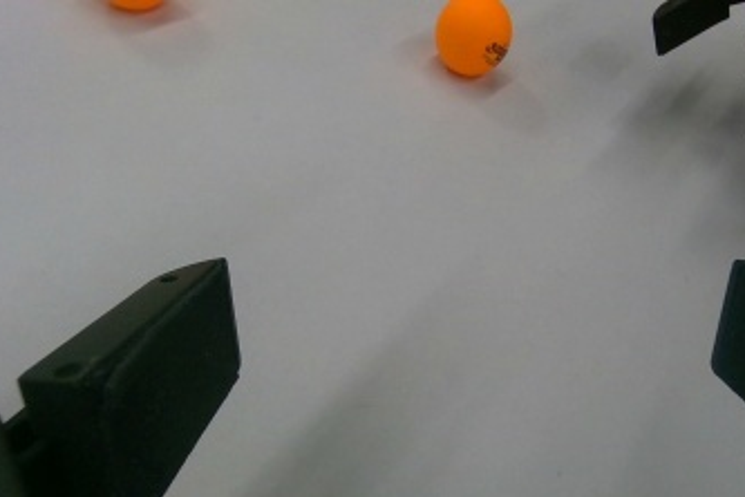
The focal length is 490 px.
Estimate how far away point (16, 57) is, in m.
0.206
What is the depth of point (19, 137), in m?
0.183
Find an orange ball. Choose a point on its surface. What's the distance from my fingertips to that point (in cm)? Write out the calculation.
Where the fingertips would meet: at (466, 296), depth ≈ 11.2 cm
Orange ball: at (473, 25), depth ≈ 23.7 cm
Ahead = object depth - fingertip depth = 23.7 - 11.2 = 12.5 cm
Right of the fingertips ≈ 1.5 cm
Down from the fingertips ≈ -12.6 cm
Total distance = √(ahead² + right² + down²) = √(12.5² + 1.5² + (-12.6)²) = 17.8 cm
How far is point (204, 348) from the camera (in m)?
0.079
